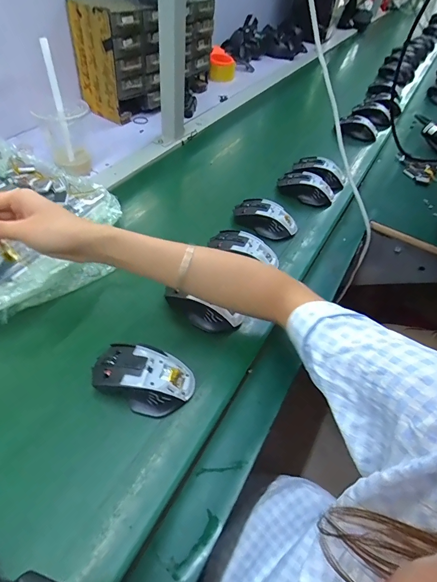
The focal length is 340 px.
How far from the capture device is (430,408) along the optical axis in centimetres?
21.9

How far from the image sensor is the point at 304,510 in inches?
17.05

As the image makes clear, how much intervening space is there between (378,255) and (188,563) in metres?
0.639

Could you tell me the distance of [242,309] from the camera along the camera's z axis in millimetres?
407

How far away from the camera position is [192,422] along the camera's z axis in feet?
1.271

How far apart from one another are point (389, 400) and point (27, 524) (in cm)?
68.6

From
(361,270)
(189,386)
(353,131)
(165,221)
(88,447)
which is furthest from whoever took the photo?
(165,221)

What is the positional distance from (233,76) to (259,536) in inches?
48.70

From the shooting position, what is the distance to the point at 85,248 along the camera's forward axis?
348 millimetres

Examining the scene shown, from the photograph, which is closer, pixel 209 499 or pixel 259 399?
pixel 209 499

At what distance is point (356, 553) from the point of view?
0.233 metres

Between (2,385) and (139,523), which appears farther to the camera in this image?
(2,385)

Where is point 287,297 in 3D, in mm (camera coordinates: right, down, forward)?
(77, 7, 381)

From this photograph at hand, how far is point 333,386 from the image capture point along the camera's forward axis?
311 millimetres

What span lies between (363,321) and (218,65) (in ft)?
3.546

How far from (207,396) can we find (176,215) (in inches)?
27.36

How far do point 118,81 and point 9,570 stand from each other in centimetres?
98.8

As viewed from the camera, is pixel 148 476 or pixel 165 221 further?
pixel 165 221

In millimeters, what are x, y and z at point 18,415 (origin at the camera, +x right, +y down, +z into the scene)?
(-372, 232, 640)

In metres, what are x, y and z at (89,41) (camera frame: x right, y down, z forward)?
(-0.281, -0.546, 0.749)

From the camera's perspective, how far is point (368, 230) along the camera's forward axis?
25.50 inches

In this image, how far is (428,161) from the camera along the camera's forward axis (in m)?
0.813

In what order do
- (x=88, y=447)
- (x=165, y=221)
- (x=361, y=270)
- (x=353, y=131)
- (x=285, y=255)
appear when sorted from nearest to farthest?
1. (x=285, y=255)
2. (x=88, y=447)
3. (x=361, y=270)
4. (x=353, y=131)
5. (x=165, y=221)
